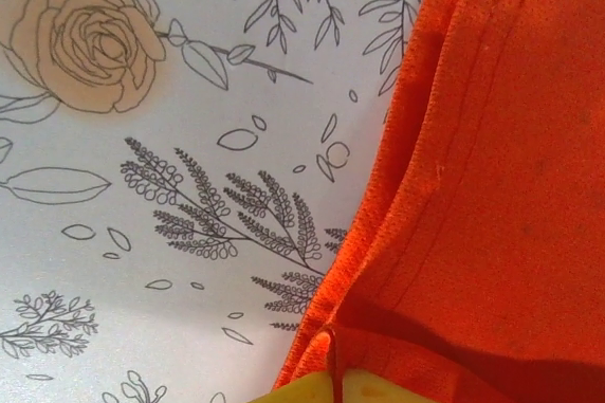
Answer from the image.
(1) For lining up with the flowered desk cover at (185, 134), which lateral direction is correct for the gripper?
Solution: left
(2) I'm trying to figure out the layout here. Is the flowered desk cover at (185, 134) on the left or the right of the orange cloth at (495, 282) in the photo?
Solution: left
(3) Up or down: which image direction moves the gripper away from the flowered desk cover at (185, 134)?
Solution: down
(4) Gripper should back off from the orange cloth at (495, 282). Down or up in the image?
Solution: down
